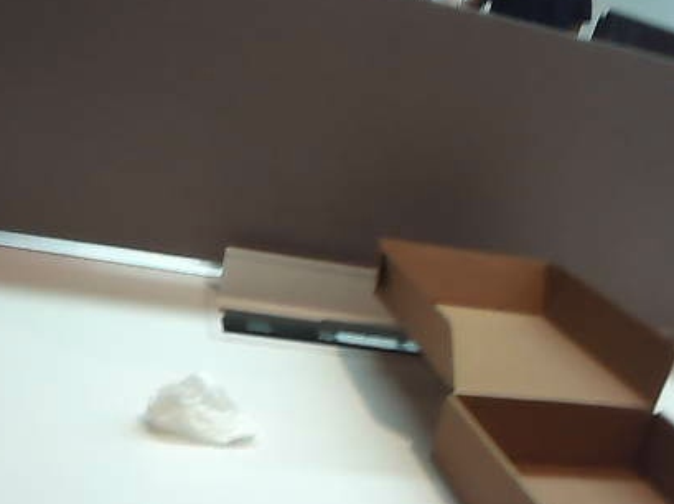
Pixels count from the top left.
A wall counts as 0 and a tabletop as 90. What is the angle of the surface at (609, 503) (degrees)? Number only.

89

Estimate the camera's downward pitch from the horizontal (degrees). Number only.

18

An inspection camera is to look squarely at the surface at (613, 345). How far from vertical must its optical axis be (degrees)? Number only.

83

